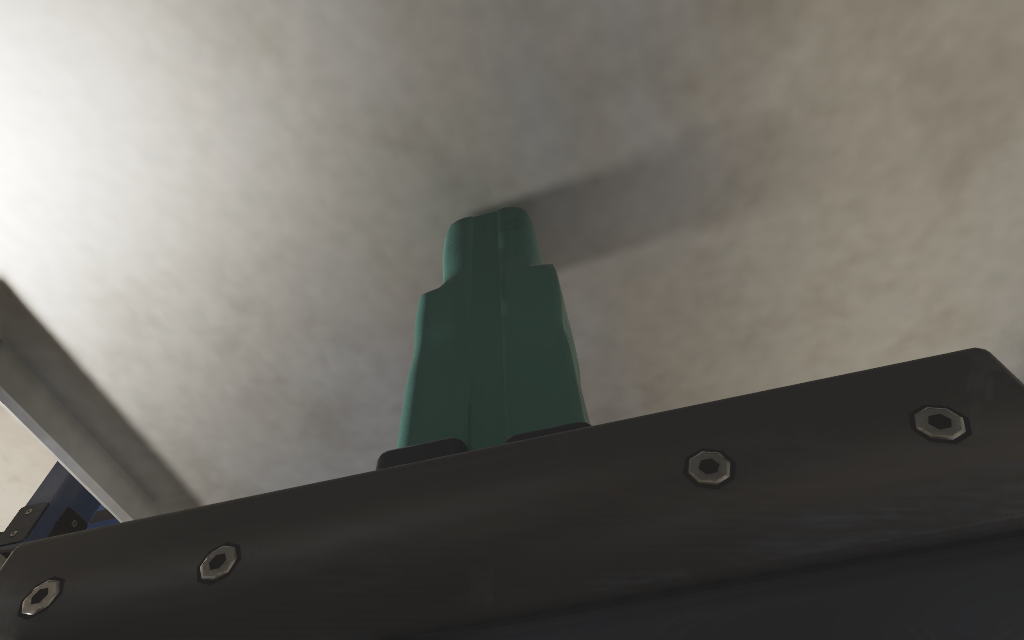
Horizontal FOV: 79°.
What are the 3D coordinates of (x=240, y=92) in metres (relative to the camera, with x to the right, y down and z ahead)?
(-0.056, -0.047, 0.128)

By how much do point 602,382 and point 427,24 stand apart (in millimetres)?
103

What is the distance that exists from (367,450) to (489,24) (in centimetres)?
12.5

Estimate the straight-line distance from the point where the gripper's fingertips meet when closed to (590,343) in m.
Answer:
0.039

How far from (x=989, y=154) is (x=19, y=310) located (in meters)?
0.235

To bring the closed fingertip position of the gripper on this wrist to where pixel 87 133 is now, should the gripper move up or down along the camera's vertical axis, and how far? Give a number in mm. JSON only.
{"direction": "up", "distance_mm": 22}

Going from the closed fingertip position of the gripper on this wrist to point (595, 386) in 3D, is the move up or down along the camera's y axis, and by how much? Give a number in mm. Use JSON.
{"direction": "down", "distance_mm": 36}

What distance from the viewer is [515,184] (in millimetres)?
142

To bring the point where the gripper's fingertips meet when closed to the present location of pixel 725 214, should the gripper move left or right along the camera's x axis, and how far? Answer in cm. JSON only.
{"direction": "right", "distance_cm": 5.5}

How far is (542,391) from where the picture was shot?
91 mm

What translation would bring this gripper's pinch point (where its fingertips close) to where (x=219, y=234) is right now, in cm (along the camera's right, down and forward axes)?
(-6.5, -0.3, -0.6)

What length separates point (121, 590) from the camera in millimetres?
65

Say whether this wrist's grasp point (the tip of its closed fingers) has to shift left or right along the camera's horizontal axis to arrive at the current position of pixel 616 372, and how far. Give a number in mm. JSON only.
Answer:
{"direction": "right", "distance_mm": 33}

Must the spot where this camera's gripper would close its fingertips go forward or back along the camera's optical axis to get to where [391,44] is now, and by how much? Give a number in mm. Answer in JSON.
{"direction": "back", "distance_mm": 28}

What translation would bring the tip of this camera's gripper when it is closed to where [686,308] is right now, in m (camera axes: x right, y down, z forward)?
(0.050, 0.014, 0.013)

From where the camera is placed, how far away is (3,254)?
0.481 ft

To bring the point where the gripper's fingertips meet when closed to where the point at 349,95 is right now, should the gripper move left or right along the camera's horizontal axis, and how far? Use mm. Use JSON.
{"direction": "left", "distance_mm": 30}

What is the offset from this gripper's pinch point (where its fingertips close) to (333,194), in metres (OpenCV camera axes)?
(-0.037, -0.011, -0.010)

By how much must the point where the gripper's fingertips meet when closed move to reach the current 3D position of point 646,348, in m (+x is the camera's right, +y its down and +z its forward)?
(0.041, 0.025, 0.020)

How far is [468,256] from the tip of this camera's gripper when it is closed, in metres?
0.023
